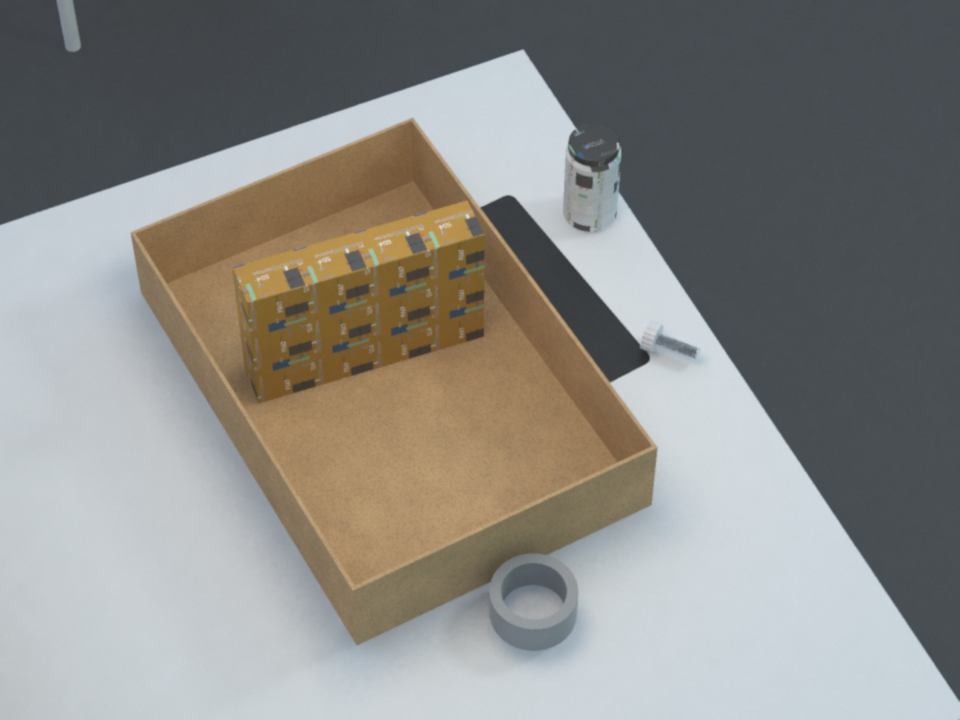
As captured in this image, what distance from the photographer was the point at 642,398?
3.003 m

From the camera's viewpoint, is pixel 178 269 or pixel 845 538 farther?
pixel 178 269

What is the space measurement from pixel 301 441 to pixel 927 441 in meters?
1.358

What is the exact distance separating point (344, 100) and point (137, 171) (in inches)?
15.78

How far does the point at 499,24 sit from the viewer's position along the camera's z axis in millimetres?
4509

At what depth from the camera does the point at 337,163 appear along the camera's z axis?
3110 mm

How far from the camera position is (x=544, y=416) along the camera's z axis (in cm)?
298.2

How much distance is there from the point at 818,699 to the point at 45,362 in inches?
41.23

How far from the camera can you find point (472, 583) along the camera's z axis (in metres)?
2.820

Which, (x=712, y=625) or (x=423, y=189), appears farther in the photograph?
(x=423, y=189)

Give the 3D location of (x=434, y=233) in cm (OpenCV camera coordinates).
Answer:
(-5.5, -15.2, 289.9)

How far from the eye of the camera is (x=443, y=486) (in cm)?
291.9

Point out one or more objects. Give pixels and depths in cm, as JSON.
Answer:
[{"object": "jar", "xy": [591, 177], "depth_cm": 307.6}]

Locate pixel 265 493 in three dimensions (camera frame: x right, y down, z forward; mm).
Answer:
(-258, 161, 2906)

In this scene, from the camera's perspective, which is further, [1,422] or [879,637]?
[1,422]

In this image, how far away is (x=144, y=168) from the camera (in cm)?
428.9

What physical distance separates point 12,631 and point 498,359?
689 mm

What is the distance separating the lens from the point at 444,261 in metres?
2.910
